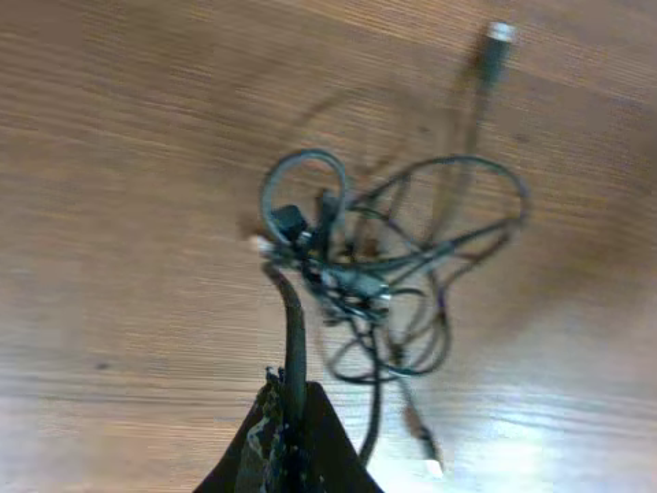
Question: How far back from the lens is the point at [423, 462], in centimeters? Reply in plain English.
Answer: It's about 35.7 centimetres away.

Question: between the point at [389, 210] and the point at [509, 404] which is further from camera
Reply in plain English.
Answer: The point at [509, 404] sits farther back.

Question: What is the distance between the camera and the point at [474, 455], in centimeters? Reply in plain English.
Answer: Approximately 36.9 centimetres.

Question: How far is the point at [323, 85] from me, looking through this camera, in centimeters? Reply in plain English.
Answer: The camera is 28.3 centimetres from the point at [323, 85].

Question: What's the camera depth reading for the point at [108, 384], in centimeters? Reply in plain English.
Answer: Maybe 28.0 centimetres.

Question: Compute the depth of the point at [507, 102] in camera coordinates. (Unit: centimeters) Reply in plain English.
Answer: Looks like 31.9 centimetres.

